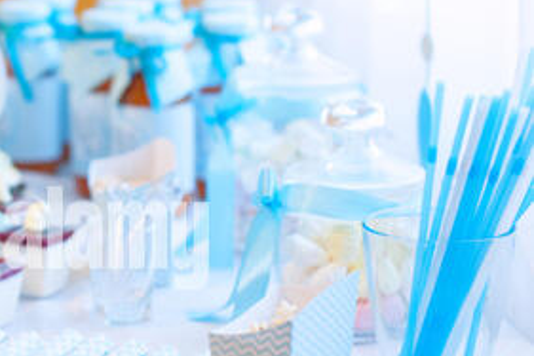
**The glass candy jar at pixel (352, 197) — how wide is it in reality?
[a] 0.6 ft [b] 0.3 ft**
[b]

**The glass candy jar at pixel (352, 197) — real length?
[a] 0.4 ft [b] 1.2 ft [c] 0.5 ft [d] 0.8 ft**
[c]

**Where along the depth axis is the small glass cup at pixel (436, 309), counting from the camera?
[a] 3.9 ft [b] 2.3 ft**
[a]

